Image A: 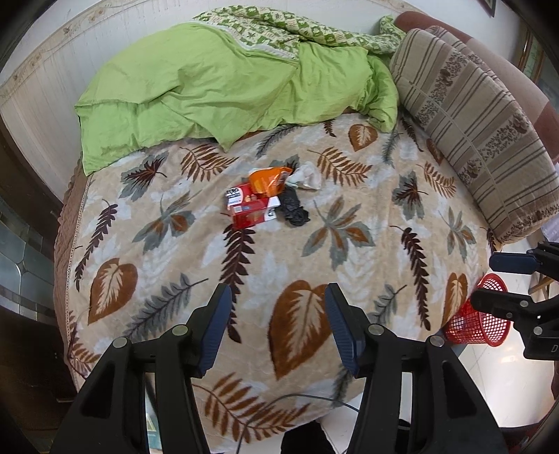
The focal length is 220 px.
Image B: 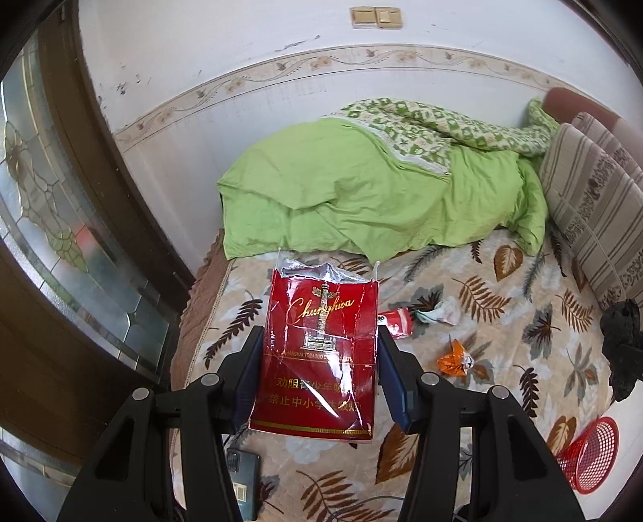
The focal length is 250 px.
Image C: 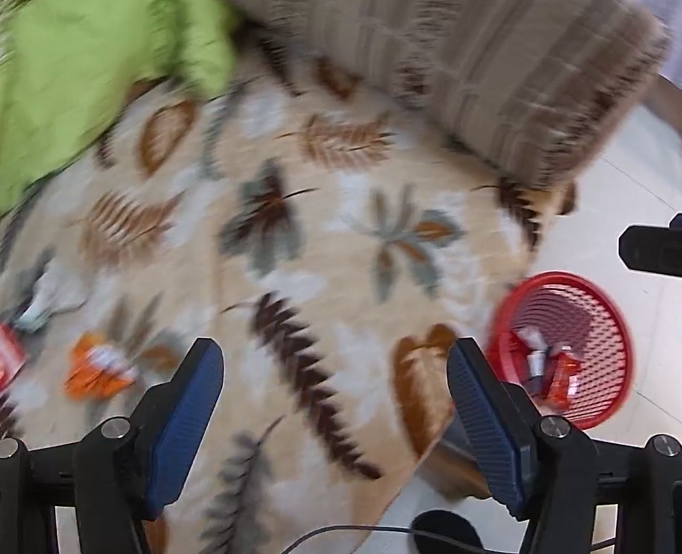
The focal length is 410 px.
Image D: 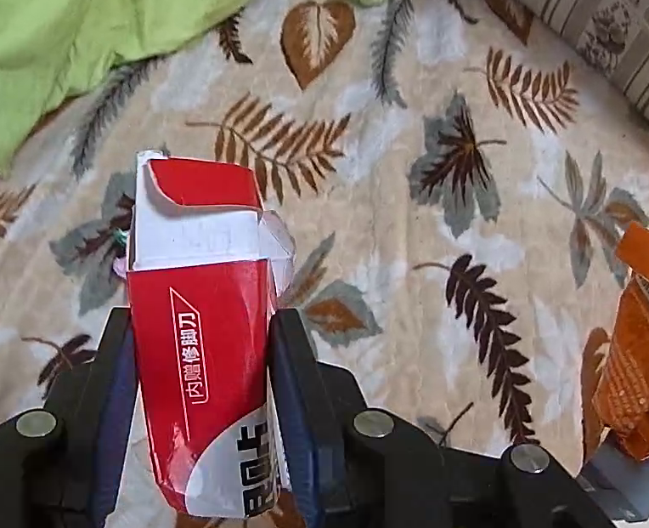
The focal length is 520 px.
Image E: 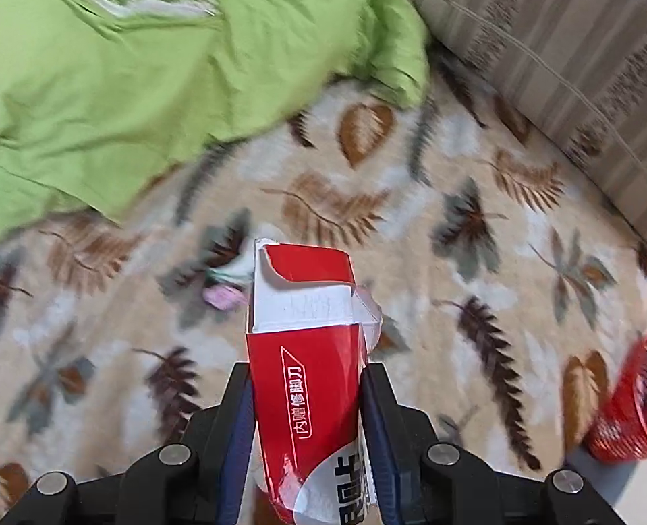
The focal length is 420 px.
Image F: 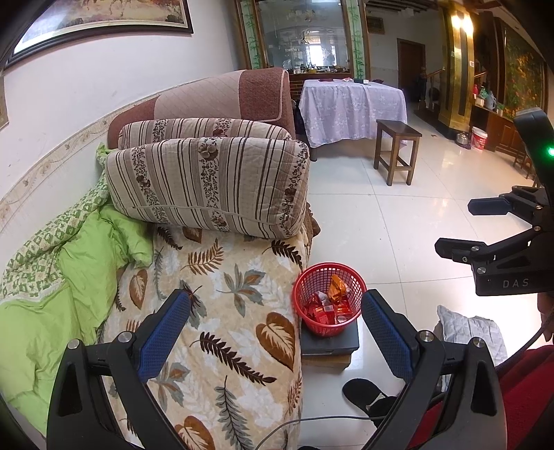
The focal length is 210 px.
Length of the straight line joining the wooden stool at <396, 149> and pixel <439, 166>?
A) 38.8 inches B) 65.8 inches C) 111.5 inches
A
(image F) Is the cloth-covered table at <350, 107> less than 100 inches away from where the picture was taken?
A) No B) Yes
B
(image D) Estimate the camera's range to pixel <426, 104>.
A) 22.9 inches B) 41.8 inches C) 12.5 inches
A
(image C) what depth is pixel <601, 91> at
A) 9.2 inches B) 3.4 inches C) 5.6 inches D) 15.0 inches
D
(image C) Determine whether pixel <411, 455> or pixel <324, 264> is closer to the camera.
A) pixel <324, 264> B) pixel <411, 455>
B
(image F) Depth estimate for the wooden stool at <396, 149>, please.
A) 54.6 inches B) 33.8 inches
A
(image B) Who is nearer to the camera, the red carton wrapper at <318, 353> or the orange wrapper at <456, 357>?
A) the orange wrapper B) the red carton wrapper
B
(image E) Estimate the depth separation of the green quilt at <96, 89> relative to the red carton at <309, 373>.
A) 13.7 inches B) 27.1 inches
A
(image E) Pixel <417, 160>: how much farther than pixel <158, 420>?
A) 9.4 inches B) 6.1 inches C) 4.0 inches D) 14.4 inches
A
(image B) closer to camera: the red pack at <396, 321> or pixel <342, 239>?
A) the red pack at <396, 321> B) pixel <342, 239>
A
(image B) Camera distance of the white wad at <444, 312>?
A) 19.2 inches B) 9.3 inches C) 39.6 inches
A
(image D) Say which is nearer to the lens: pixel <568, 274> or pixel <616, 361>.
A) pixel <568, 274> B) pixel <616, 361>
B
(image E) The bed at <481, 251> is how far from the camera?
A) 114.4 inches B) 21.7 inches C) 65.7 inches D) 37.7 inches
B
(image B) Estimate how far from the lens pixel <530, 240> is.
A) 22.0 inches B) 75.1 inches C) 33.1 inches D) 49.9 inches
A
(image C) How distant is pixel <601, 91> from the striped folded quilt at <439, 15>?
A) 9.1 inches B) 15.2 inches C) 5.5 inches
A
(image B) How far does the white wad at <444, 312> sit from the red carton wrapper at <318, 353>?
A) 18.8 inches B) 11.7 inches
A
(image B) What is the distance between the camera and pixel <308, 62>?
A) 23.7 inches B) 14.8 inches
A
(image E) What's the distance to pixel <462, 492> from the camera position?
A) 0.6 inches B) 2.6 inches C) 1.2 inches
B
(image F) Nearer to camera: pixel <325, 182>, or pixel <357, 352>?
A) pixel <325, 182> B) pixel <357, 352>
B
